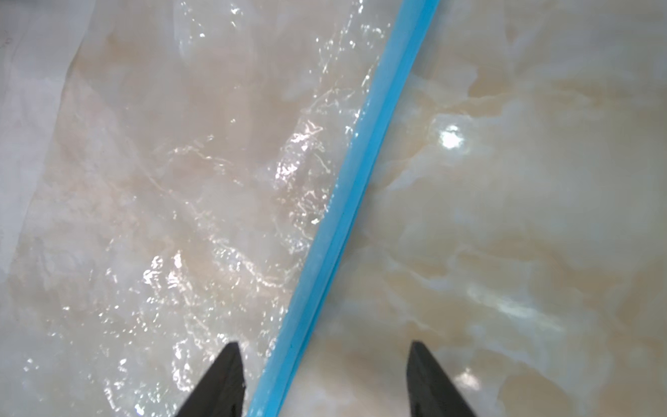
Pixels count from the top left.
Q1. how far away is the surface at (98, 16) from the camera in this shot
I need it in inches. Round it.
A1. 5 inches.

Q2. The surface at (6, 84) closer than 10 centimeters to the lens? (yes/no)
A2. No.

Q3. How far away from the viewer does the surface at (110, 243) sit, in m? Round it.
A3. 0.15 meters.

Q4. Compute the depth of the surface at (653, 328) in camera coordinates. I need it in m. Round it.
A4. 0.11 meters.

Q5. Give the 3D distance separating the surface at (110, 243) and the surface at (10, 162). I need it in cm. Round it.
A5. 6 centimeters.

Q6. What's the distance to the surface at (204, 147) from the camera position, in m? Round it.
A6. 0.14 meters.

